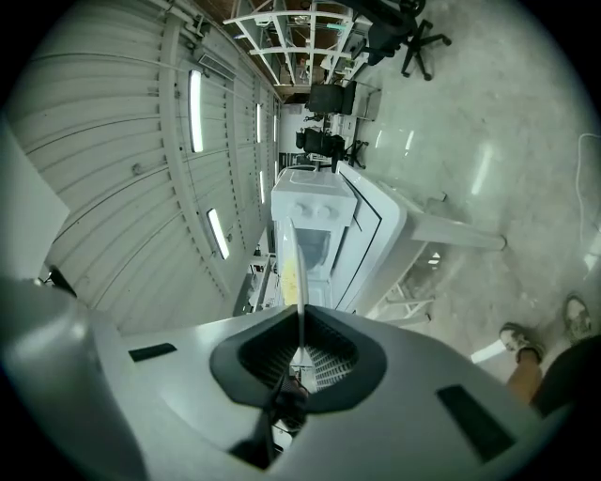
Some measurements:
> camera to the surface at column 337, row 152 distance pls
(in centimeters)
218.4 cm
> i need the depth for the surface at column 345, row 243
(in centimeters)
50.6 cm
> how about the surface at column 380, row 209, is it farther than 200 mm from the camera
Yes
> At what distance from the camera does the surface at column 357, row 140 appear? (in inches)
86.9 in
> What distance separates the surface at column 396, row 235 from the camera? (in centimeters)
24.2 cm
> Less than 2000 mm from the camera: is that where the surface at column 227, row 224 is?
No
